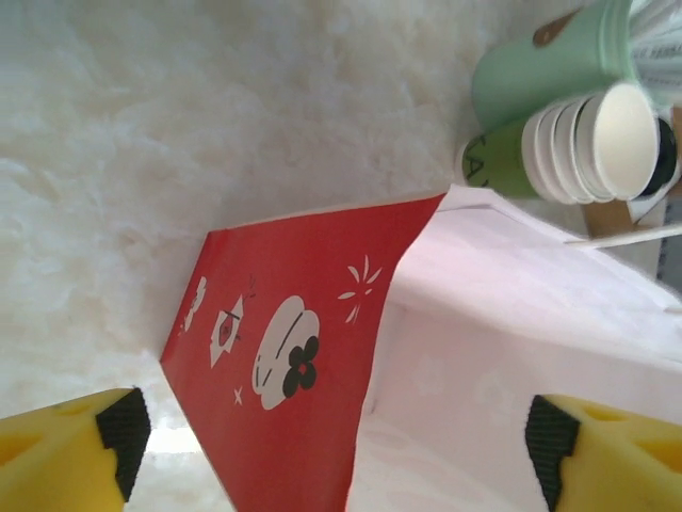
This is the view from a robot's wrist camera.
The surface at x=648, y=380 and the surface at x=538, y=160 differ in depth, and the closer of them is the surface at x=648, y=380.
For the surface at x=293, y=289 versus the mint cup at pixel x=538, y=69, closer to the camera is the surface at x=293, y=289.
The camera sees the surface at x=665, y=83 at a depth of thirty-five centimetres.
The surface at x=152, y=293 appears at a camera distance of thirty-two centimetres.
